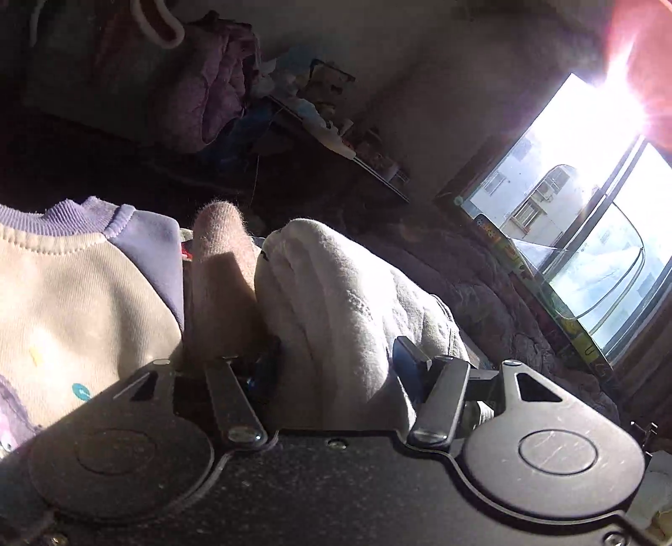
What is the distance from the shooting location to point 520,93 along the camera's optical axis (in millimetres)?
1376

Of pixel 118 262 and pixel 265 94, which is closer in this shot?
pixel 118 262

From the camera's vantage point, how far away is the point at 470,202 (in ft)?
5.05

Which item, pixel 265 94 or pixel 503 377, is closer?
pixel 503 377

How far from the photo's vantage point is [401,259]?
1283 mm

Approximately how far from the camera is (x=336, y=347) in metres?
0.12

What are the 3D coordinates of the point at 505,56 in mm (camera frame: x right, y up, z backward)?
(1038, 1325, -1387)

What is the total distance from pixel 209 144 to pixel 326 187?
1.01m

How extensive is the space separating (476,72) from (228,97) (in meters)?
1.59

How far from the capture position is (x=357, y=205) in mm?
1623

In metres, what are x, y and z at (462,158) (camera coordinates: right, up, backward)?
(0.681, 0.613, -1.546)

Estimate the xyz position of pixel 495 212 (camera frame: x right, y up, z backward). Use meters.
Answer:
(0.844, 0.311, -1.508)

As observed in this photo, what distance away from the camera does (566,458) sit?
0.136 ft

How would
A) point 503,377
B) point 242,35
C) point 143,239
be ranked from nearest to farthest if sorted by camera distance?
point 503,377, point 143,239, point 242,35

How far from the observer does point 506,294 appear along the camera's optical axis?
1.29 meters

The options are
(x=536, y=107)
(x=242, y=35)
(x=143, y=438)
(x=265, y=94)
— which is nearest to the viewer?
(x=143, y=438)

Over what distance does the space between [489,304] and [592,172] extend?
41.65 inches

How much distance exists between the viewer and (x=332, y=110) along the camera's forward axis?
4.591ft

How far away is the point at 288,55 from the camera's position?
40.67 inches

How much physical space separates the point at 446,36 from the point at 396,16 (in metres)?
0.53

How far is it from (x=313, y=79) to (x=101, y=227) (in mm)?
1372

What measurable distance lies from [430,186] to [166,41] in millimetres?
1461

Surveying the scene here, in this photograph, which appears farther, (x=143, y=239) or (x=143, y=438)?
(x=143, y=239)
